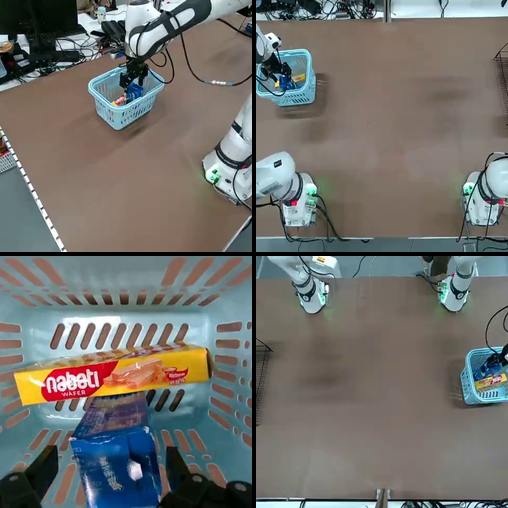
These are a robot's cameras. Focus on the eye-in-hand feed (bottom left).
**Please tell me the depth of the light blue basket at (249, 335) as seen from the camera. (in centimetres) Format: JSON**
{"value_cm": 20.6}

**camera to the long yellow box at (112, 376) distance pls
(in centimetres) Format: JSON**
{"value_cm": 20.5}

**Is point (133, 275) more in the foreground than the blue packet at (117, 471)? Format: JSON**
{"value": false}

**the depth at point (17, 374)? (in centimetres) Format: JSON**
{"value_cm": 20.6}

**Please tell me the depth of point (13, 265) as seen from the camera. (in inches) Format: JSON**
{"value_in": 5.7}

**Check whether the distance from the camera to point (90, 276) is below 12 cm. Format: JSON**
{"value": false}

